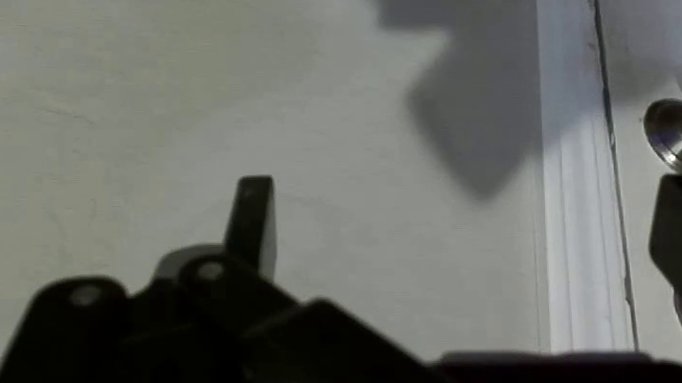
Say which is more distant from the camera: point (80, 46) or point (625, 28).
Point (625, 28)
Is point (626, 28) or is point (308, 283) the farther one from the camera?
Point (626, 28)
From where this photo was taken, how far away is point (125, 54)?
432 millimetres
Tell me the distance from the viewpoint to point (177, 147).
414 millimetres
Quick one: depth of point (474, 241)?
443 millimetres
